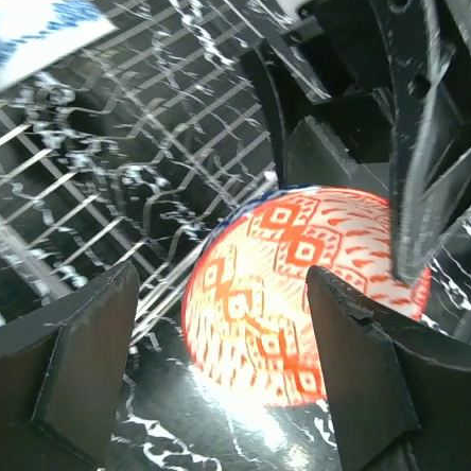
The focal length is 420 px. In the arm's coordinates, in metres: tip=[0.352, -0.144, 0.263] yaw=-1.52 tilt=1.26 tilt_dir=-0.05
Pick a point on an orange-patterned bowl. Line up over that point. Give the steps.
Orange-patterned bowl: at (292, 302)
Spot straight below the gripper: (206, 288)
Gap right in the picture ≈ 0.037 m
Gap up in the picture ≈ -0.004 m
Picture right, in the arm's axes = (cos(yaw), sin(yaw)) = (cos(-1.52), sin(-1.52)) = (0.051, -0.999)
Picture up, in the arm's axes = (-sin(yaw), cos(yaw)) = (0.999, 0.051)
Move = gap right × picture right + gap up × picture up = 0.037 × (0.051, -0.999) + (-0.004) × (0.999, 0.051) = (-0.002, -0.037) m
Goal = tip + move = (0.352, -0.144) + (-0.002, -0.037) = (0.350, -0.181) m
Length of the move = √((-0.002)² + (-0.037)²) = 0.037 m
Lined up before moving (within 0.02 m)? 0.037 ≥ 0.02, so no
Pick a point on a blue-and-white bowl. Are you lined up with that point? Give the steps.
Blue-and-white bowl: at (37, 25)
Spot straight below the gripper: (206, 288)
Gap right in the picture ≈ -0.109 m
Gap up in the picture ≈ 0.203 m
Picture right, in the arm's axes = (cos(yaw), sin(yaw)) = (cos(-1.52), sin(-1.52)) = (0.051, -0.999)
Picture up, in the arm's axes = (-sin(yaw), cos(yaw)) = (0.999, 0.051)
Move = gap right × picture right + gap up × picture up = -0.109 × (0.051, -0.999) + 0.203 × (0.999, 0.051) = (0.197, 0.119) m
Goal = tip + move = (0.352, -0.144) + (0.197, 0.119) = (0.549, -0.025) m
Length of the move = √(0.197² + 0.119²) = 0.230 m
Lined up (within 0.02 m)? 0.230 ≥ 0.02, so no
